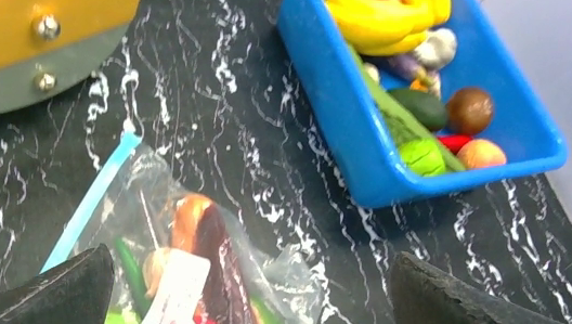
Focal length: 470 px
Q: which of the point at x=390, y=39 and the point at x=53, y=167 does the camera see from farther away
Options: the point at x=53, y=167 | the point at x=390, y=39
A: the point at x=390, y=39
Q: In this picture, how far from the camera is the point at x=79, y=314?
Options: 61 mm | 436 mm | 117 mm | 226 mm
A: 117 mm
Q: How far away does the point at x=533, y=250 sit from the point where this was shot?
Options: 308 mm | 203 mm | 711 mm | 468 mm
A: 711 mm
Q: depth from camera for the point at x=101, y=319
Options: 78 mm | 135 mm | 45 mm | 234 mm
A: 135 mm
